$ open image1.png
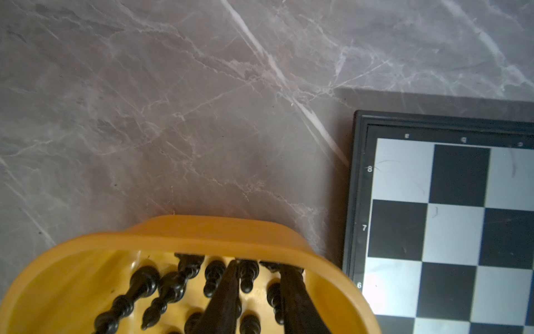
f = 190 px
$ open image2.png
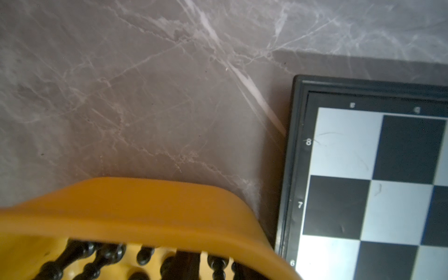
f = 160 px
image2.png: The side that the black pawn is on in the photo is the left.
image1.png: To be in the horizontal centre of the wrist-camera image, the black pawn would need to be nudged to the right.
